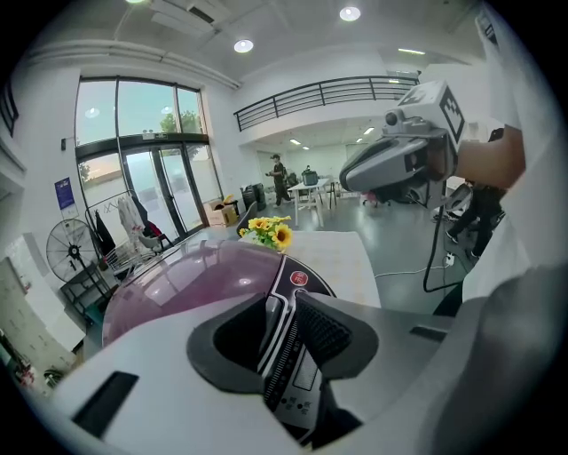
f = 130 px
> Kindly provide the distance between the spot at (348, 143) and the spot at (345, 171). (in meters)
7.09 m
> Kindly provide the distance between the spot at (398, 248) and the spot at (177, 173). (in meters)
4.71 m
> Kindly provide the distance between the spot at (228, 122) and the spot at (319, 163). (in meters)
4.15 m
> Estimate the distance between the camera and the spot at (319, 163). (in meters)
5.65 m
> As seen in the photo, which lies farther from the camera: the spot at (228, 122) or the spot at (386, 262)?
the spot at (228, 122)
